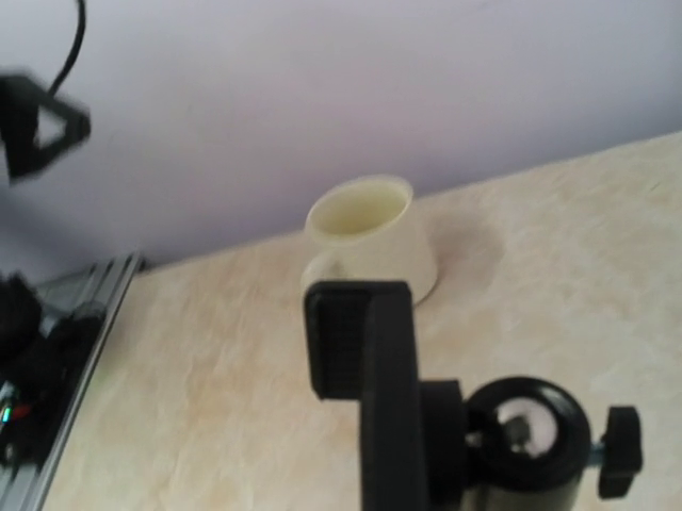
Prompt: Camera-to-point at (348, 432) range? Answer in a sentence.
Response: Measured from the camera, the point at (348, 432) is 37.5 centimeters away.

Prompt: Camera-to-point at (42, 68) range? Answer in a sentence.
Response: Measured from the camera, the point at (42, 68) is 54.2 centimeters away.

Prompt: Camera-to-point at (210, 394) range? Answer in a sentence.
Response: Measured from the camera, the point at (210, 394) is 44.7 centimeters away.

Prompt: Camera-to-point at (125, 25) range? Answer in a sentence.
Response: Measured from the camera, the point at (125, 25) is 51.8 centimeters away.

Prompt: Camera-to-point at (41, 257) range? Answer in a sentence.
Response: Measured from the camera, the point at (41, 257) is 69.0 centimeters away.

